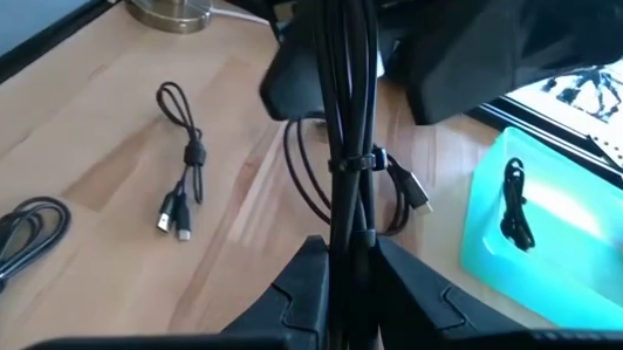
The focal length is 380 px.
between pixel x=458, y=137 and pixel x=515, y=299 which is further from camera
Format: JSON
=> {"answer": "pixel x=458, y=137"}
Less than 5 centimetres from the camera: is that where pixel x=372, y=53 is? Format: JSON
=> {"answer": false}
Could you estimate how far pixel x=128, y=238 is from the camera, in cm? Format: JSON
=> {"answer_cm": 28.4}
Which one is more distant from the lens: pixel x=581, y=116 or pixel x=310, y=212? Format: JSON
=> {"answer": "pixel x=581, y=116"}
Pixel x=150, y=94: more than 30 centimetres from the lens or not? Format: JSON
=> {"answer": true}
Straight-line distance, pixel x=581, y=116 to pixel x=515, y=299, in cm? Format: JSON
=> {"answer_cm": 45.9}
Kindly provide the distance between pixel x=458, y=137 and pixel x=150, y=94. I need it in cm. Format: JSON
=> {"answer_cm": 38.3}
